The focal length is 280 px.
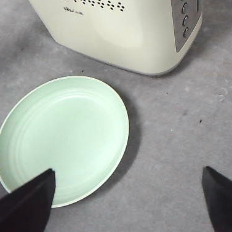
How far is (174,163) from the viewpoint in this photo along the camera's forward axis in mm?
362

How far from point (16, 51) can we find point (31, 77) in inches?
3.21

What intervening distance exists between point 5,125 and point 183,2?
30.9 centimetres

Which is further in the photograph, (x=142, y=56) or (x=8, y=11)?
(x=8, y=11)

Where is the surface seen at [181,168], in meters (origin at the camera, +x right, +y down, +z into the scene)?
(0.085, 0.068, 0.356)

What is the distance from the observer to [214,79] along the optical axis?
40.4cm

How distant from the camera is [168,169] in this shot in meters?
0.360

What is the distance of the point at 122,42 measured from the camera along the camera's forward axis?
37.3 centimetres

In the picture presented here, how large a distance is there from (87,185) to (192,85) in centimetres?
20.8

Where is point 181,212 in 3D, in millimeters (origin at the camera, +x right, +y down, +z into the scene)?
(78, 116, 333)

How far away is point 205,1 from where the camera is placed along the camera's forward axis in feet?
1.579

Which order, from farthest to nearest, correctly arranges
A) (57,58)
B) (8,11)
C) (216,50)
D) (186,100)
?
(8,11)
(57,58)
(216,50)
(186,100)

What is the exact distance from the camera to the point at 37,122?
1.455 ft

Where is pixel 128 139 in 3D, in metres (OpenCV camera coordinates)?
(0.018, 0.033, 0.395)

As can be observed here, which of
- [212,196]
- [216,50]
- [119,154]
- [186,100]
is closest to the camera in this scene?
[212,196]

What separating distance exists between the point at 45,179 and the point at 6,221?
29mm

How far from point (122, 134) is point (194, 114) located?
4.13 inches

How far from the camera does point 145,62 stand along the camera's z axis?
1.285ft

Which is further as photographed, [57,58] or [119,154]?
[57,58]

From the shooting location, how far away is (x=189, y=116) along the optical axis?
38.7 centimetres

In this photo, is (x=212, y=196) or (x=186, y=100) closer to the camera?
(x=212, y=196)

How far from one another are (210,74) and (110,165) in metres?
0.199

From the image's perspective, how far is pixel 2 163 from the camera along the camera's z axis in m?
0.405
